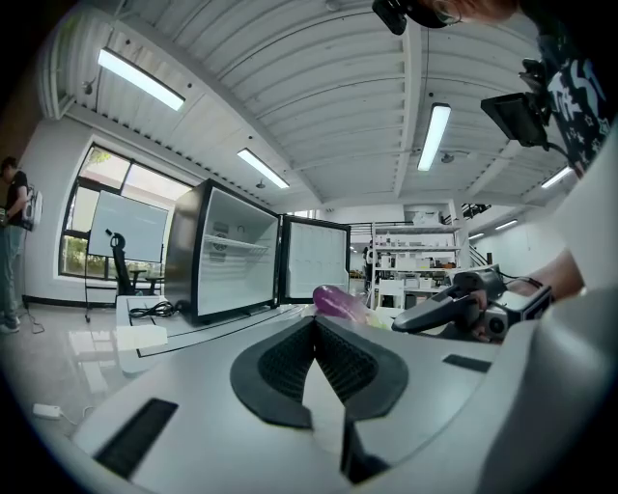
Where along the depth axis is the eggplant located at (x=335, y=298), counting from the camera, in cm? About 21.0 cm.
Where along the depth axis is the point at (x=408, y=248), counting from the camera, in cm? About 272.4 cm.
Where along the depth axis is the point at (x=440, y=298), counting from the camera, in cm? About 14.6 cm.
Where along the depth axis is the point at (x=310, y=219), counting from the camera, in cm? About 82.1 cm.
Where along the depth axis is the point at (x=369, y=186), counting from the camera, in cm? About 332.5 cm.
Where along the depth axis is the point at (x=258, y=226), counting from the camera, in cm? About 80.7 cm.
